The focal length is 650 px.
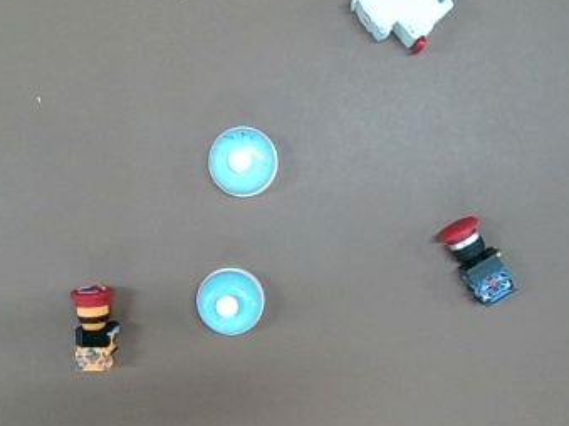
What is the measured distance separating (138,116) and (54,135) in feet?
0.27

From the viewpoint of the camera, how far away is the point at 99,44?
616 millimetres

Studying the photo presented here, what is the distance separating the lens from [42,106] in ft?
2.03

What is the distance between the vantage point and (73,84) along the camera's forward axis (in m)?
0.62

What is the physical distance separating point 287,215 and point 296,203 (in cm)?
1.4

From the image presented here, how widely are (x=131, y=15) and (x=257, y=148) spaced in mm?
173

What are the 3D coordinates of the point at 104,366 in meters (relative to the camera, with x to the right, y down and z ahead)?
(-0.170, 0.145, 0.599)

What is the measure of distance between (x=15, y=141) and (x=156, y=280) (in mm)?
188

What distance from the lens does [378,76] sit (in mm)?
612

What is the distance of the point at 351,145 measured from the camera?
24.17 inches

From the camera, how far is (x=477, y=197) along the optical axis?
61.2 centimetres

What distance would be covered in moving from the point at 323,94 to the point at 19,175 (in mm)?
298

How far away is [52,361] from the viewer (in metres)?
0.62

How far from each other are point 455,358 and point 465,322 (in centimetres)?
3.6

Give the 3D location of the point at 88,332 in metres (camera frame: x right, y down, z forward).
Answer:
(-0.184, 0.112, 0.596)

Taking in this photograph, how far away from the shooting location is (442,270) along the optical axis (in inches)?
24.20

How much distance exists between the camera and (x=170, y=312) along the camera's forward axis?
2.039ft

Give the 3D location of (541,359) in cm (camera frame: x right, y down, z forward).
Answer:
(24.6, 14.1, 61.5)
